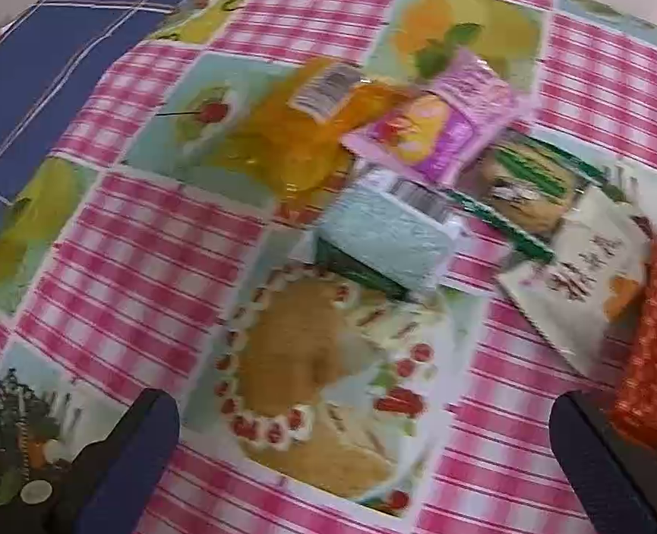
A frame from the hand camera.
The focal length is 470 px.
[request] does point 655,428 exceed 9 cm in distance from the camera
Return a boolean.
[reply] True
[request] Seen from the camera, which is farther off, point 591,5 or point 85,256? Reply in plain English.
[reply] For point 591,5 versus point 85,256, the deeper object is point 591,5.
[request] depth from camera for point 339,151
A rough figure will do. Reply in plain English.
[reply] From the lens, point 339,151 is about 24 cm away.
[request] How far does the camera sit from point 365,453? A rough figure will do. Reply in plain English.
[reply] The distance from the camera to point 365,453 is 19 cm.
